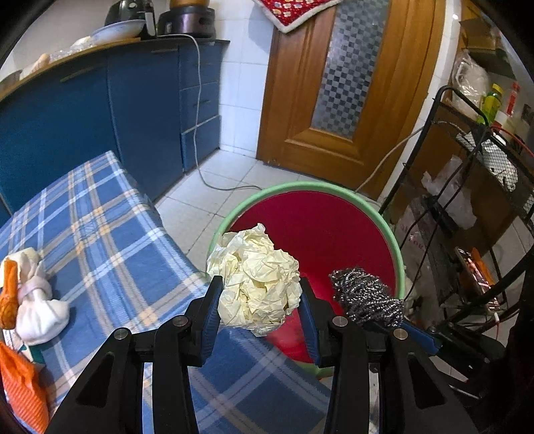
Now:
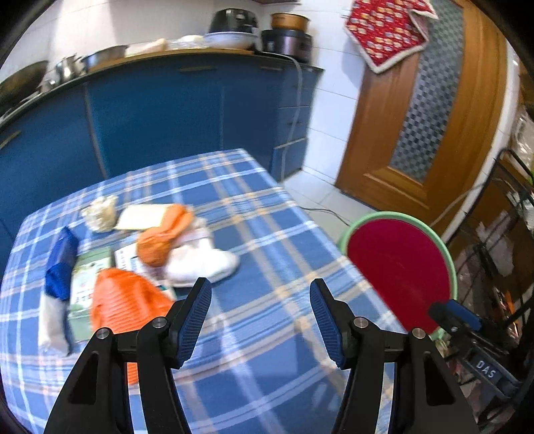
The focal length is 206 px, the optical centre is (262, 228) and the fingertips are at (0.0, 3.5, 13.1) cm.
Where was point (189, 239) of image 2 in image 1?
[24, 294]
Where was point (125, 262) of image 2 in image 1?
out of view
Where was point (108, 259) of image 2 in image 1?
out of view
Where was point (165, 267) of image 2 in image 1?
[16, 329]
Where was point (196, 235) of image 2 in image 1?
[27, 288]
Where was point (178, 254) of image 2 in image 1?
[20, 313]
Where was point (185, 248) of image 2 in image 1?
[25, 304]
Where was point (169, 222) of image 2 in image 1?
[4, 281]
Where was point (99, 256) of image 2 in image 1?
out of view
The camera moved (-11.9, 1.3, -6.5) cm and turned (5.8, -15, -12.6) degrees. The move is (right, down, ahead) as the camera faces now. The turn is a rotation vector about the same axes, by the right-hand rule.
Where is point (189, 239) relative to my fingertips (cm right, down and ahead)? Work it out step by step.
Same point in image 1: (24, 294)
Lens distortion: too large to triangulate
Depth by eye ≈ 18.8 cm
Right of the camera ≈ -7.0 cm
Down from the camera ≈ 1.1 cm
From the fingertips = (right, down, depth) - fingertips = (-7.0, 1.1, 18.8) - (0.0, 3.5, 13.1) = (-7.0, -2.4, 5.7) cm
Would closing now pinch that exact spot? no
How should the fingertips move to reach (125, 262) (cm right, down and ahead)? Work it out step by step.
Same point in image 1: out of view, so can't triangulate
Depth by eye ≈ 18.0 cm
Right of the camera ≈ -14.4 cm
Down from the camera ≈ 3.6 cm
From the fingertips = (right, down, depth) - fingertips = (-14.4, 3.6, 18.0) - (0.0, 3.5, 13.1) = (-14.4, 0.1, 4.9) cm
Would closing now pinch that exact spot? no
